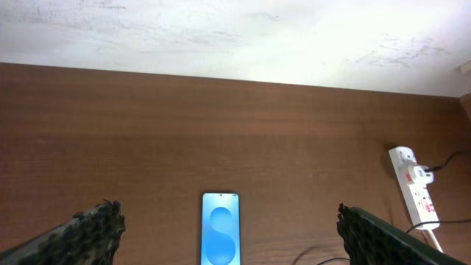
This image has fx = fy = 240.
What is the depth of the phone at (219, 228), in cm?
46.7
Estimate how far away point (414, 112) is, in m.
0.760
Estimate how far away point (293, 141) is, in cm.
58.5
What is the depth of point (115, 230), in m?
0.091
